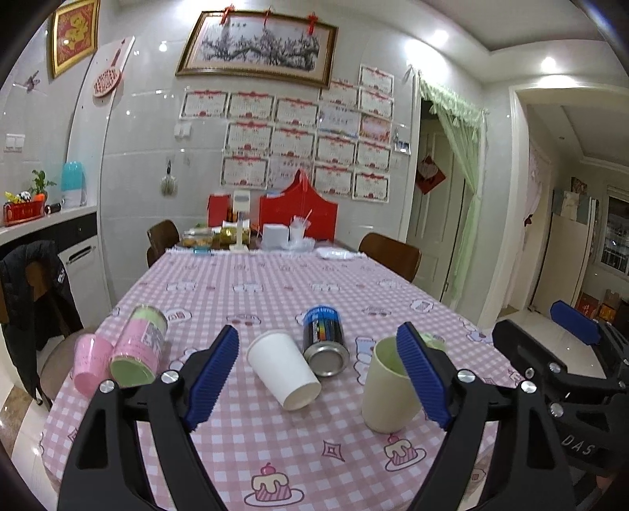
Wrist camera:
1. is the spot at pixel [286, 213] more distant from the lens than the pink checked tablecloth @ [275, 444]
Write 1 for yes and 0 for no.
1
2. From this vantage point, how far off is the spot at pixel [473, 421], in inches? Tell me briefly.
From the viewpoint of this photo, the spot at pixel [473, 421] is 2.0 inches away.
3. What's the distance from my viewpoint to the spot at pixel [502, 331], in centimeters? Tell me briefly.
The depth of the spot at pixel [502, 331] is 10.1 centimeters.
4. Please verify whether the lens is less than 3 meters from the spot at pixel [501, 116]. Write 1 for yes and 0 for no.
1
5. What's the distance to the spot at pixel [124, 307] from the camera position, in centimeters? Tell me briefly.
Looking through the camera, the spot at pixel [124, 307] is about 38.6 centimeters away.
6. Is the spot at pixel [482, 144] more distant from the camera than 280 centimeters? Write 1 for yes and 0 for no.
0
